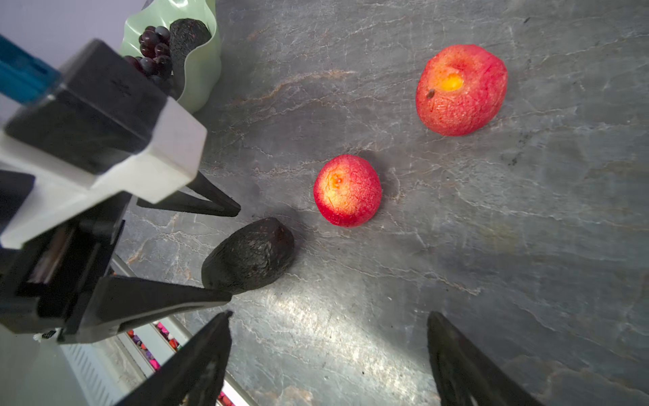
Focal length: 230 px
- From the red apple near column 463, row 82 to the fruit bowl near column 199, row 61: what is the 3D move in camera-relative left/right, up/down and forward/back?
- 23.3 centimetres to the left, 7.7 centimetres up, 11.6 centimetres forward
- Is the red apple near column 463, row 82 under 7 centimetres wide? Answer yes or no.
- Yes
